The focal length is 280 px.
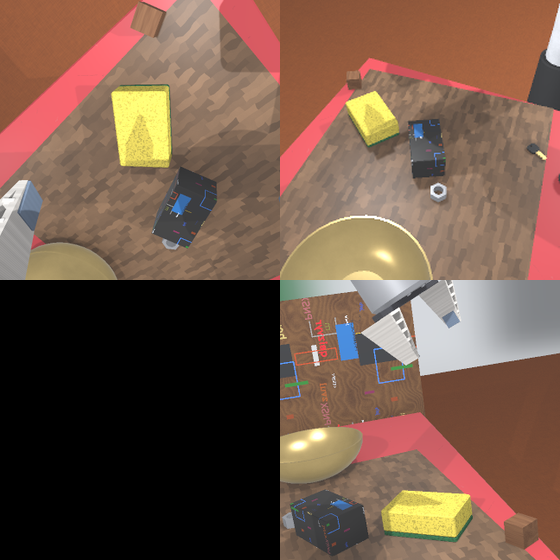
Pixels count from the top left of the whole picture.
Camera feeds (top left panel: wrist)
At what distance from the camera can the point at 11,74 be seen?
3.769ft

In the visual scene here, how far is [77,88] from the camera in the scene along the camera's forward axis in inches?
15.48

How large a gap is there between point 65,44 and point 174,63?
805 millimetres

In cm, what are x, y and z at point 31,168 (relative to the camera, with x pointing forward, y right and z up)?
(47.1, -17.4, -4.6)

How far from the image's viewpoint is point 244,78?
1.105ft

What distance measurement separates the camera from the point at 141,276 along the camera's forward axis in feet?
1.715

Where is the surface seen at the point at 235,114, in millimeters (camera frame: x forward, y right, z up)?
(358, 123, 32)

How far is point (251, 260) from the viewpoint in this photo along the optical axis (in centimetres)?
45.1

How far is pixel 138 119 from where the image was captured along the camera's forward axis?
0.352m

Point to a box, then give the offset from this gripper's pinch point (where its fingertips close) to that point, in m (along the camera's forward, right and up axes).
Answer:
(185, 207), offset (0.254, 0.051, -0.068)

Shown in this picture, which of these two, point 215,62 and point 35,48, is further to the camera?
point 35,48

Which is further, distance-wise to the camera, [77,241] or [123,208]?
[77,241]

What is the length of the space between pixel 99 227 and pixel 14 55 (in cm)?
87.7

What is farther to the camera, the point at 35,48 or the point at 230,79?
the point at 35,48

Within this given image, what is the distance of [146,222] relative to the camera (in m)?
0.466

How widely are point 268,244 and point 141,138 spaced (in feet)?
0.873

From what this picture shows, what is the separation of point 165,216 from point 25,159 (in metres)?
0.240

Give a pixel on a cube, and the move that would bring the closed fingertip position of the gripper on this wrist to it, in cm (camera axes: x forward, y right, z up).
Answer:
(147, 19), offset (18.6, -0.1, 15.2)

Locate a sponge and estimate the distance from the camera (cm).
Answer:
[143,125], 35.3 cm

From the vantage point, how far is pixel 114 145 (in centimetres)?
41.7
